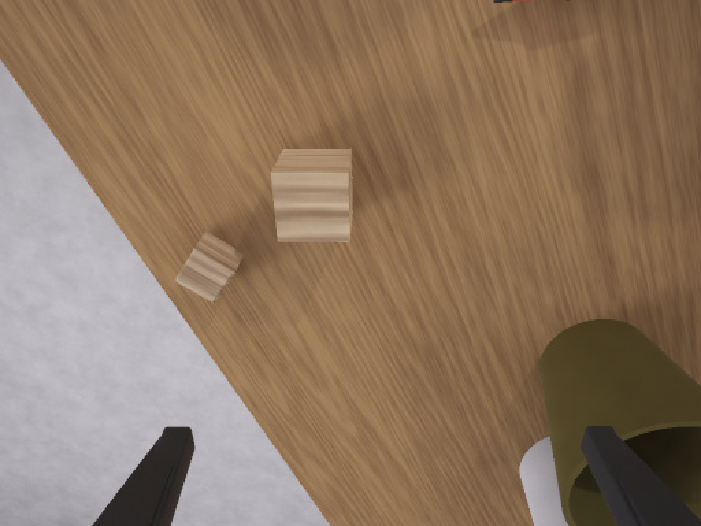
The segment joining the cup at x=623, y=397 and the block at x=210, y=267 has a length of 19.3 centimetres.
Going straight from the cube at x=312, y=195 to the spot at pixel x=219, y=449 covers 140.0 centimetres.
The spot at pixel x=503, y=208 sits 25.4 centimetres from the camera.
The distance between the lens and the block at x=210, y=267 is 25.2 centimetres.
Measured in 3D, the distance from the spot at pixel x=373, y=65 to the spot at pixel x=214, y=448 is 142.6 centimetres.
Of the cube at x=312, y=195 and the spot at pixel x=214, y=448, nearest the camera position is the cube at x=312, y=195.
